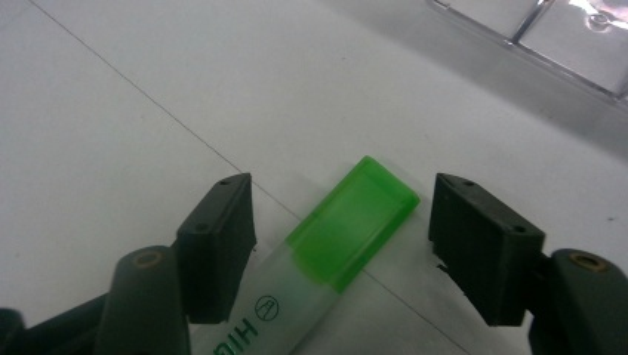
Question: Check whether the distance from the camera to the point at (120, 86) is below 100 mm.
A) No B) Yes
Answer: A

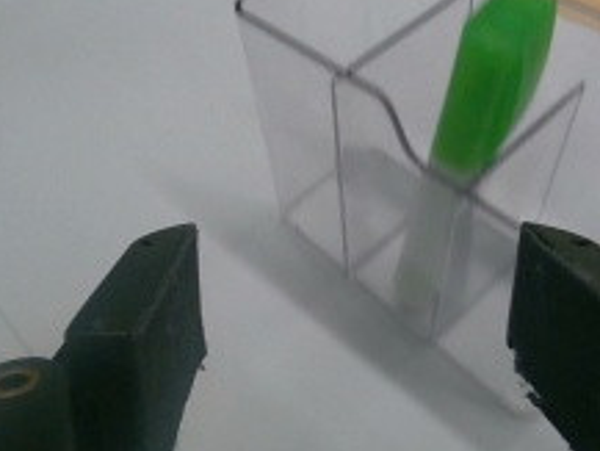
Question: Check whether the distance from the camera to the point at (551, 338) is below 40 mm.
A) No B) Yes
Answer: A

